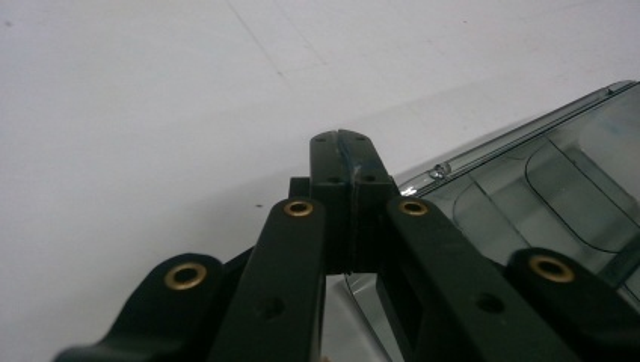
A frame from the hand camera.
Question: Tell me the distance from the viewpoint to the surface at column 562, row 233. (Unit: millimetres) Answer in a sentence.
Answer: The camera is separated from the surface at column 562, row 233 by 170 mm.

Question: What depth would a depth sensor at the camera report for the surface at column 26, row 61? (Unit: millimetres) Answer in a sentence.
Answer: The estimated depth of the surface at column 26, row 61 from the camera is 150 mm.

Question: From this vantage point, how far off is the surface at column 147, row 103? (Unit: millimetres) Answer in a sentence.
Answer: From the lens, the surface at column 147, row 103 is about 153 mm away.

Question: Guess how far the surface at column 172, row 205 is from the lens. (Unit: millimetres) Answer in a sentence.
Answer: In this image, the depth of the surface at column 172, row 205 is roughly 130 mm.

Question: More than 200 mm between the camera and the surface at column 372, row 211? Reply YES or NO.
Answer: NO

Question: does the camera sit more than 400 mm from the surface at column 421, row 18
Reply YES or NO.
Answer: NO

